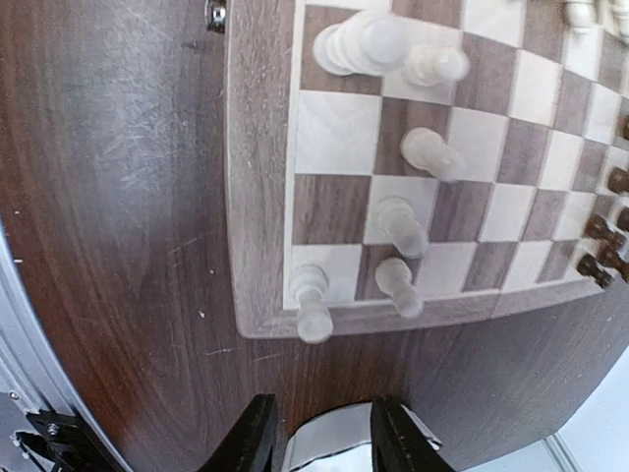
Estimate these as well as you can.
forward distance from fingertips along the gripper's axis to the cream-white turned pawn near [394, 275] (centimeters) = 5.8
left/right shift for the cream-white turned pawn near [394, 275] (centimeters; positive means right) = 3.0
